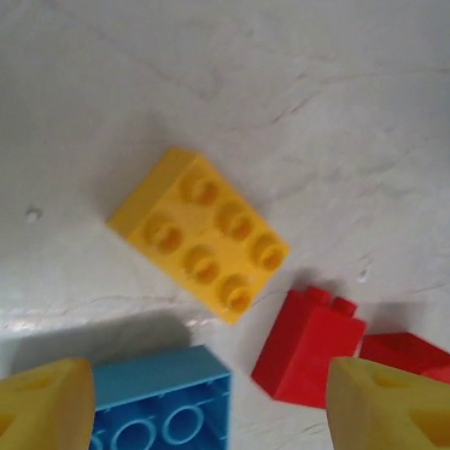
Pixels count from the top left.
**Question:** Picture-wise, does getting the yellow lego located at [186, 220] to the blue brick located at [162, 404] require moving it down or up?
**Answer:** down

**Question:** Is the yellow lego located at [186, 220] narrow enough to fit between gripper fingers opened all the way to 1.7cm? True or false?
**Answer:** false

